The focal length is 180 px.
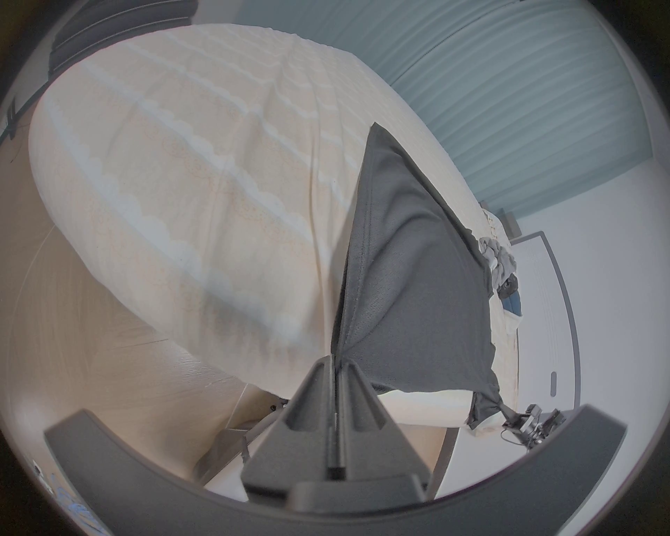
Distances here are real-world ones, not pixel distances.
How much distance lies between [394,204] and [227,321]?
221 millimetres

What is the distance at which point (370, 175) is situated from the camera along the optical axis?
216 millimetres

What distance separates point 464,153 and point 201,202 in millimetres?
1856

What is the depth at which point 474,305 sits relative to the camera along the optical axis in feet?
1.091

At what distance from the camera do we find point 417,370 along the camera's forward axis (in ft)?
0.568

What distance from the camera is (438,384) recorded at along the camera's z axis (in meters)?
0.193

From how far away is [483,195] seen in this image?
54.28 inches

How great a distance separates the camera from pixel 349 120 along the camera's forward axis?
10.47 inches

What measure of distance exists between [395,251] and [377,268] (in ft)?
0.126

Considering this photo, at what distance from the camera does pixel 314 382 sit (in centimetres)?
6.6

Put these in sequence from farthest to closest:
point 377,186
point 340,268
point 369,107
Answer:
point 369,107 → point 377,186 → point 340,268

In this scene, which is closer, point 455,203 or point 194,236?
point 194,236

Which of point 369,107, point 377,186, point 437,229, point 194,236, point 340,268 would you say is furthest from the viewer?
point 369,107

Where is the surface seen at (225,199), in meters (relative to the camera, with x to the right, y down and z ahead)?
(-0.081, -0.051, 0.118)

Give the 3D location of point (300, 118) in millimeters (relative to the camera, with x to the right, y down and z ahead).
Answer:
(-44, -193, 190)

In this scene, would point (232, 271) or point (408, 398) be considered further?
point (408, 398)

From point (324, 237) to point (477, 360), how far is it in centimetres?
39.9

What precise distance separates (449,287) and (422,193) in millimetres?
169

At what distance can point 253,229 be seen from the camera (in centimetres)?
12.7

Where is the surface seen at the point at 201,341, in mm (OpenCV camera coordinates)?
(-87, 48, 98)

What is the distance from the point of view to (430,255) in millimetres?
244

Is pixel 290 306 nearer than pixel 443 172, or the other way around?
pixel 290 306

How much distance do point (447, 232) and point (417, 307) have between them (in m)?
0.213
